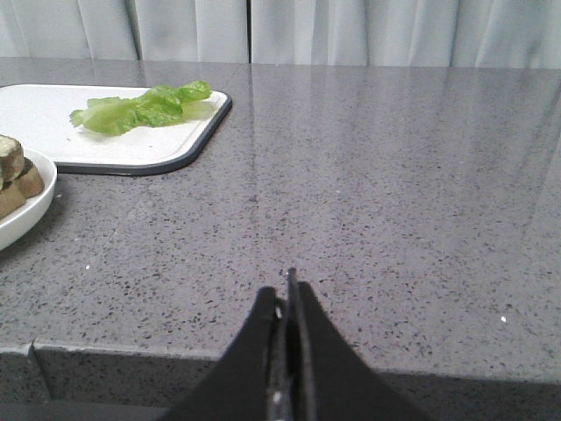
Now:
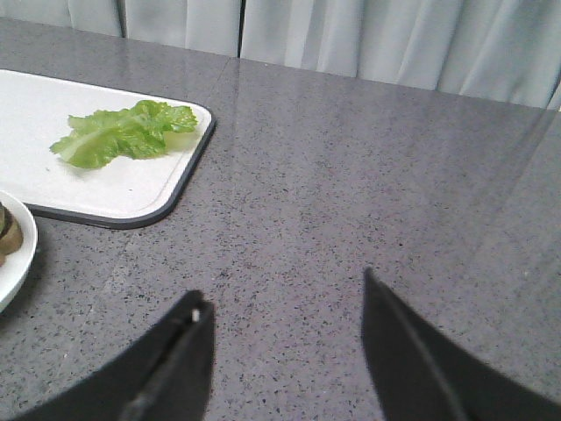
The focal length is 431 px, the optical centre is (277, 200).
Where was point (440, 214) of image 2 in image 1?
[476, 144]
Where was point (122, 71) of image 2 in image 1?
[139, 79]
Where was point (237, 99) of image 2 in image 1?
[252, 87]
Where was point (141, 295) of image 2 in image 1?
[167, 219]
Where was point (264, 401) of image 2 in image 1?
hidden
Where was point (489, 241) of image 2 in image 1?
[536, 158]
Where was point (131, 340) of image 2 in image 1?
[158, 251]
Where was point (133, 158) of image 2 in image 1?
[152, 126]
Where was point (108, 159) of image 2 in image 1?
[127, 128]
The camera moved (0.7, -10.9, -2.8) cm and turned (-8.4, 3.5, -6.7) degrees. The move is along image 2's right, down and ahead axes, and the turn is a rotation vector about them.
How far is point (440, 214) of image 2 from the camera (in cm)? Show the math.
Same point in image 1: (476, 144)
Lens distortion: small
With the camera's turn undone = (476, 144) rotated by (8.4, -3.5, 6.7) degrees = (458, 103)
Parallax in y = 103 - 214 = -111 px
Pixels from centre = 103 - 200 = -97 px
Depth = (focal length · move down - pixels from centre · move ahead) / parallax = (431 · (-10.9) - (-97) · (-2.8)) / (-111) = (-4697.9 - 271.6) / (-111) = -4969.5 / (-111) = 44.8 cm
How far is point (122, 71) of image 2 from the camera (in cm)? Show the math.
Same point in image 1: (139, 79)
Lens distortion: small
With the camera's turn undone = (139, 79) rotated by (8.4, -3.5, 6.7) degrees = (121, -15)
Parallax in y = -15 - 71 = -86 px
Pixels from centre = -15 - 200 = -215 px
Depth = (focal length · move down - pixels from centre · move ahead) / parallax = (431 · (-10.9) - (-215) · (-2.8)) / (-86) = (-4697.9 - 602) / (-86) = -5299.9 / (-86) = 61.6 cm
